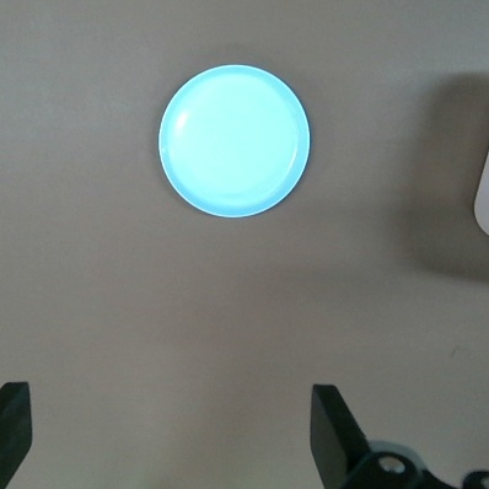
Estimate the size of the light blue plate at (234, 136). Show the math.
Actual size ≈ 18.5 cm
Edges: (234, 65), (234, 216)
Apparent size = 216 - 65 = 151 px
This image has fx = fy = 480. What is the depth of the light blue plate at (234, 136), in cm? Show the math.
Distance = focal length * actual size / apparent size = 480 * 18.5 / 151 = 58.8 cm
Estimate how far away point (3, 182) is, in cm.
62.7
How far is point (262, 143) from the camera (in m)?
0.596
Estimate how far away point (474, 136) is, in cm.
59.6
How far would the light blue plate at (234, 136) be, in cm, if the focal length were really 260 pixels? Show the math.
Distance = focal length * actual size / apparent size = 260 * 18.5 / 151 = 31.9 cm
